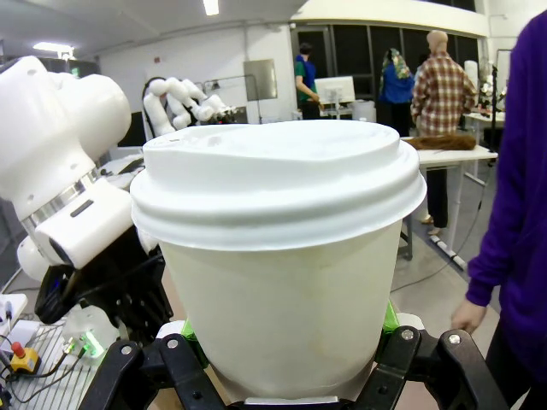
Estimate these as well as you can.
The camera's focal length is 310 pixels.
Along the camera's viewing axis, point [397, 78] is 3835 mm out.
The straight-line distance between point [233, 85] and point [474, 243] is 5074 mm.
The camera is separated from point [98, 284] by 223 mm.
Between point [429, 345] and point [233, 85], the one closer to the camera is point [429, 345].
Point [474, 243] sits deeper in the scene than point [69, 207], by 2060 mm.
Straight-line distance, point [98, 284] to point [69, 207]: 68 mm.
